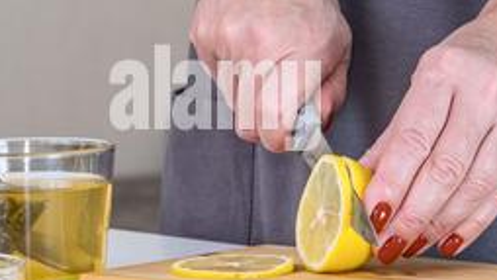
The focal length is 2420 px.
> I need to know if the glass teacup is closer than 0.8 m to the camera.
No
> i need the depth for the lemon slice located at (233,267)
1.27 m
> I'd like the distance from the camera to the point at (476,200).
1.29 m
> Depth to the point at (439,202), please.
1.27 m
> What's the camera's distance to the point at (345,239)?
1.26 m
> Estimate how far from the lens the point at (394,226) is.
1.27 m
